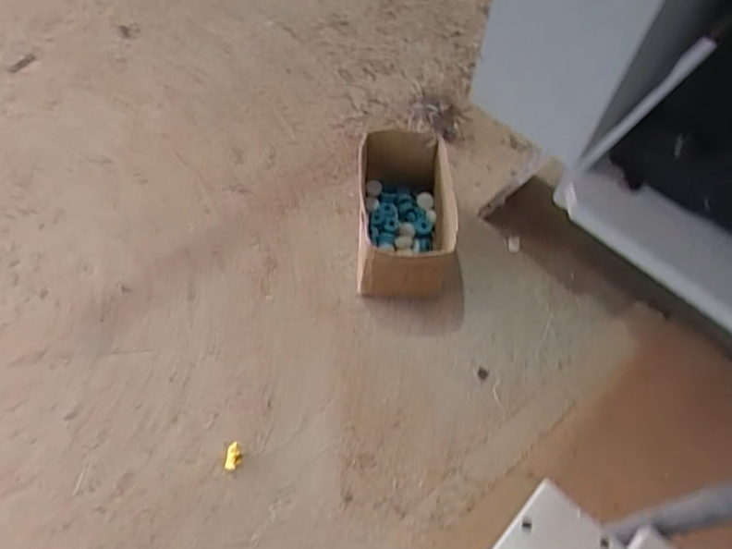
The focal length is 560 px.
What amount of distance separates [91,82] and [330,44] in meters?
0.615

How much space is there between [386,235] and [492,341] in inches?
11.74

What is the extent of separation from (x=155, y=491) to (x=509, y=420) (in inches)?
23.29

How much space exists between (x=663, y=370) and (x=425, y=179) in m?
0.585

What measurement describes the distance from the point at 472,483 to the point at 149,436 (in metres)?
0.530

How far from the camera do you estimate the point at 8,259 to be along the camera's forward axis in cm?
106.6

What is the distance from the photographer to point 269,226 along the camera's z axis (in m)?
1.129

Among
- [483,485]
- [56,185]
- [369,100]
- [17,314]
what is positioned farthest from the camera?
[369,100]

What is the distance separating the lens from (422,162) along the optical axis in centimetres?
112.6

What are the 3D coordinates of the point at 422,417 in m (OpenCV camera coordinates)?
(0.098, 0.246, 0.960)

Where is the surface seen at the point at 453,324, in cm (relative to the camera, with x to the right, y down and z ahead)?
(16.3, 9.4, 103.8)

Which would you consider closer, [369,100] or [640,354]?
[640,354]

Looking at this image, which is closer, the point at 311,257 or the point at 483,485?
the point at 483,485

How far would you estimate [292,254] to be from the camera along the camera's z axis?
110.0 centimetres

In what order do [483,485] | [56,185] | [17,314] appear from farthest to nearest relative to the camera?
[56,185] → [17,314] → [483,485]

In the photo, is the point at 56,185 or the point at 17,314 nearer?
the point at 17,314

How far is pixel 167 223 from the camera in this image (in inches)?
43.60

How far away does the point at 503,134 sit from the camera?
1.380 metres

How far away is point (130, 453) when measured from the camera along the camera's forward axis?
0.894 meters

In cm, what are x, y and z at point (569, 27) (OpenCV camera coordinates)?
(16.4, -19.9, 44.9)

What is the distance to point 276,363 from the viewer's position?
99.0cm

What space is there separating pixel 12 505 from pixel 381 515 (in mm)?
562

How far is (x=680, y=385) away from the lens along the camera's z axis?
3.322 feet
